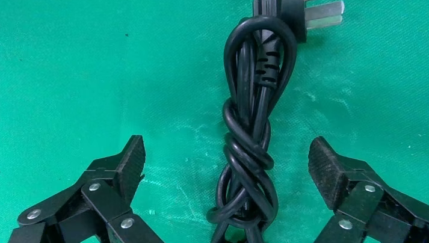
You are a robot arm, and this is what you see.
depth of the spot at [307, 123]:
16.9 cm
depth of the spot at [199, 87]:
17.8 cm
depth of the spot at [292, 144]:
17.2 cm
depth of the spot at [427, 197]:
16.2 cm
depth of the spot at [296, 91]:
16.7 cm
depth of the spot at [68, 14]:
18.8 cm
